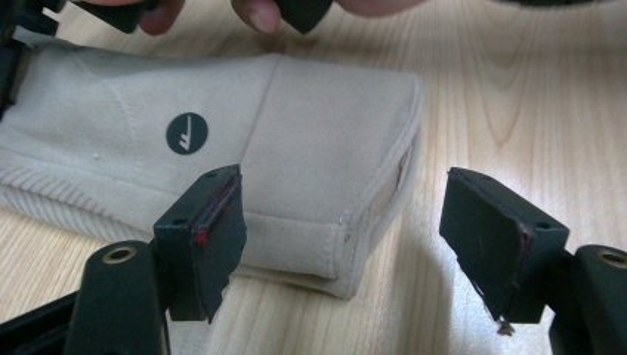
Q: Need depth of pixel (x=586, y=144) from the camera.
A. 0.231 metres B. 0.129 metres C. 0.414 metres
A: B.
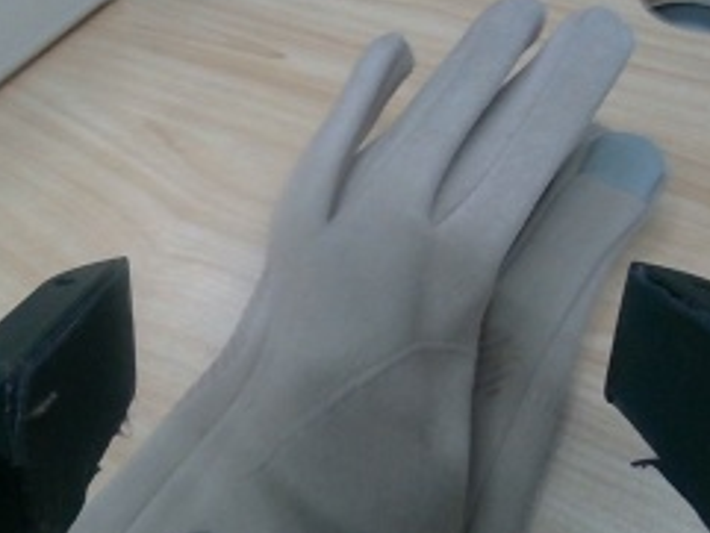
Q: Need depth of pixel (x=60, y=487) from the camera.
A. 0.036 metres B. 0.072 metres
A: B.
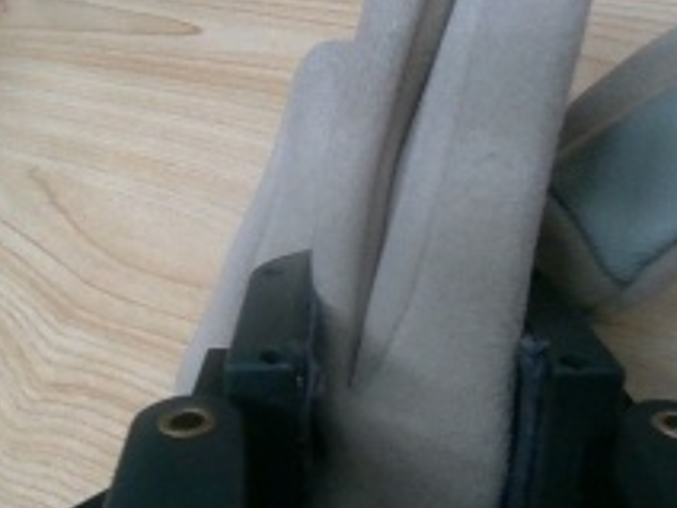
Q: Need depth of pixel (x=113, y=375) from the camera.
A. 0.462 metres B. 0.318 metres C. 0.219 metres D. 0.151 metres
A: D.
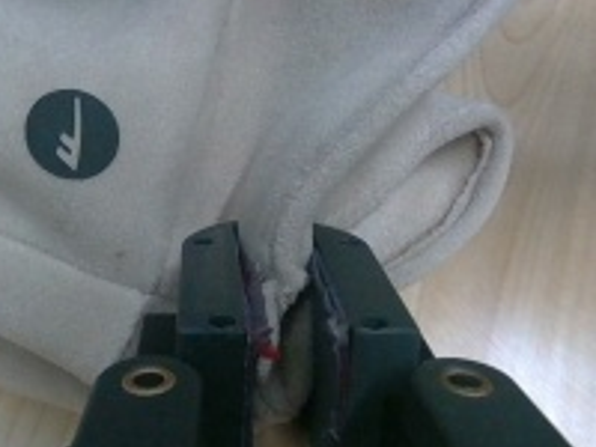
Q: Need depth of pixel (x=582, y=67) from the camera.
A. 0.509 metres B. 0.233 metres C. 0.107 metres
A: B.
